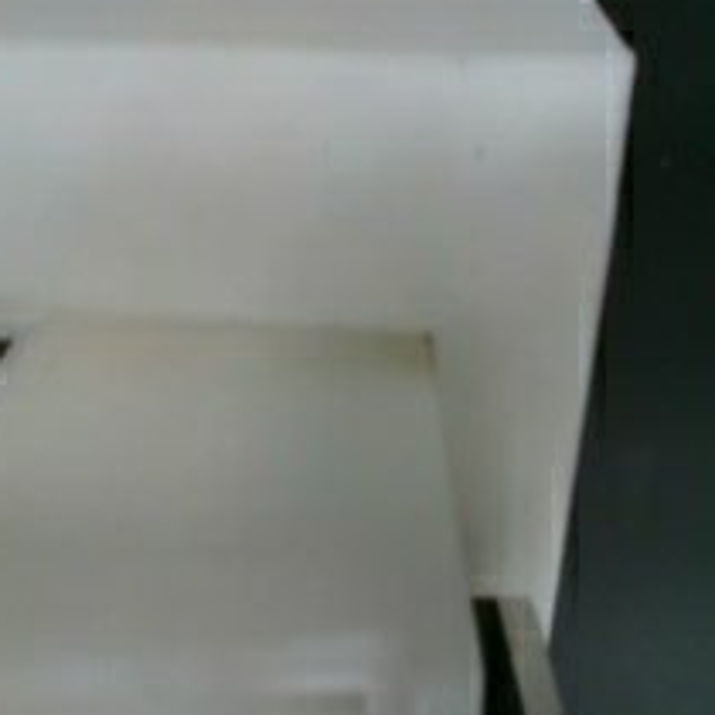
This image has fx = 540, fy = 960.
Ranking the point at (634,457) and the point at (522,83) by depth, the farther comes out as the point at (634,457).
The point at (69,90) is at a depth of 6.7 cm.
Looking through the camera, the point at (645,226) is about 9.3 cm away.
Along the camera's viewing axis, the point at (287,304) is 7.4 cm out.
